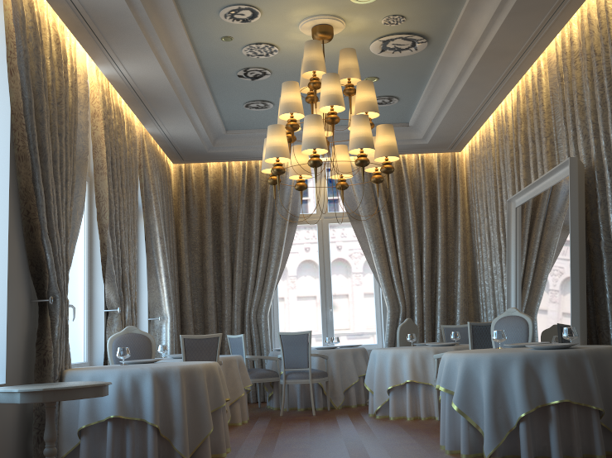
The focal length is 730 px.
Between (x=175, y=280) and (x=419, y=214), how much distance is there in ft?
14.0

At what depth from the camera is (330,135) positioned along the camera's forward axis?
8202 millimetres

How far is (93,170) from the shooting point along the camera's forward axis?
27.8 ft

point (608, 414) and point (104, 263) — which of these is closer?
point (608, 414)

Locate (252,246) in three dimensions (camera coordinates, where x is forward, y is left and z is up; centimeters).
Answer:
(1235, 90, -30)

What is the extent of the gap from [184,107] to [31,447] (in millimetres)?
4896

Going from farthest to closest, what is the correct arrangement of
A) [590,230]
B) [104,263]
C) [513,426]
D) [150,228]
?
[150,228] > [104,263] > [590,230] > [513,426]

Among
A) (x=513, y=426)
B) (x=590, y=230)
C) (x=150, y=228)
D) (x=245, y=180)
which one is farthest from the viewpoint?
(x=245, y=180)

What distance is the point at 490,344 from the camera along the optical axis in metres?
8.33

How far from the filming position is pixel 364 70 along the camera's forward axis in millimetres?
9257

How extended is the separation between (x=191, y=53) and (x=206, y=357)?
11.3ft

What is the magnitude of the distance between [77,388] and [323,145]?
125 inches

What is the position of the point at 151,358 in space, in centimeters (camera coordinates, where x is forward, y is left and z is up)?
(796, 166, -140)

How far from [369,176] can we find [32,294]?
7204 mm

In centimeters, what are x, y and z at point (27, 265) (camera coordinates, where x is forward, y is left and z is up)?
(638, 240, -32)

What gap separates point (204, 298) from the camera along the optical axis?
480 inches

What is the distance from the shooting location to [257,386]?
11122 millimetres

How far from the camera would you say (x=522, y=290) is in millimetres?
8691

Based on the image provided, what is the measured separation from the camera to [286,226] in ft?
40.6

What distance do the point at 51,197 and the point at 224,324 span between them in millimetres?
6070

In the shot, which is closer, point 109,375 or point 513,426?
point 513,426

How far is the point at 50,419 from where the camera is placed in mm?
5228

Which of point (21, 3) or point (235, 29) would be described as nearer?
point (21, 3)
